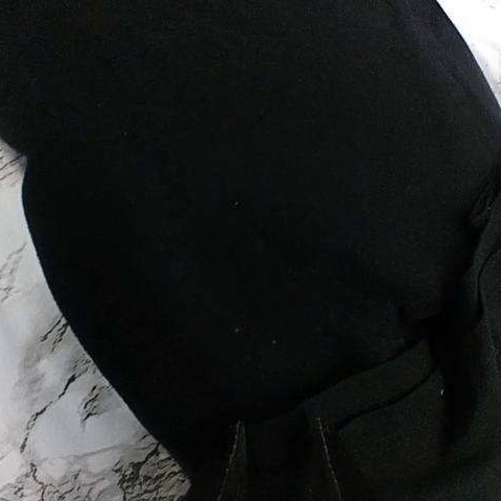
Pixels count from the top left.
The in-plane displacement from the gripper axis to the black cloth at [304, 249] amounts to 8 mm to the right and 39 mm up.
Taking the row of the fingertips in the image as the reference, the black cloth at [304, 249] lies above it.
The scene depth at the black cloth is 122 mm.
